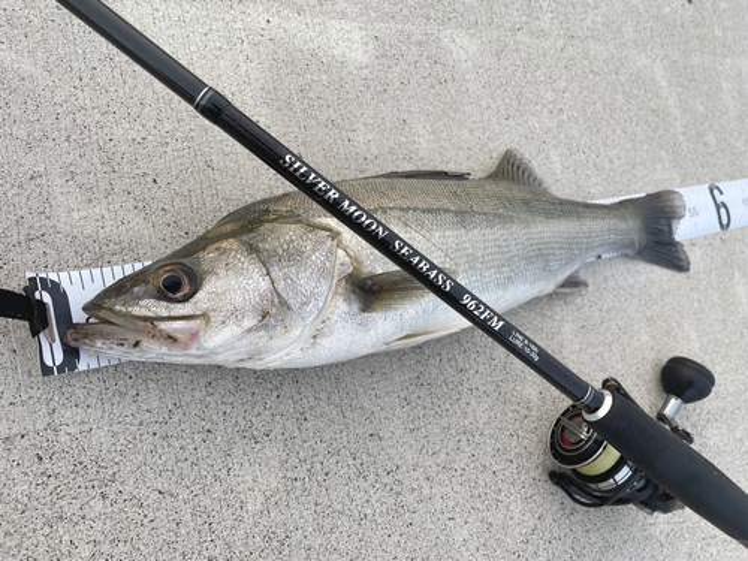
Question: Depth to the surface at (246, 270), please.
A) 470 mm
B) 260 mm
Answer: A

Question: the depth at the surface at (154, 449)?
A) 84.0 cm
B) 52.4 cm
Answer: B

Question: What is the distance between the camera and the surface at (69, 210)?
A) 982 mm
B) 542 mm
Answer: B

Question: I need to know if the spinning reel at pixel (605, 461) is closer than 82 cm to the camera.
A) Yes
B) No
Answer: A

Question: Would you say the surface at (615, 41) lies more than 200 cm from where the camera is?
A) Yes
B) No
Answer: B

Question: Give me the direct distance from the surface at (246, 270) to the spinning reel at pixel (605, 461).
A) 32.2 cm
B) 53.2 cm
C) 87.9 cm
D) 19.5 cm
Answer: A

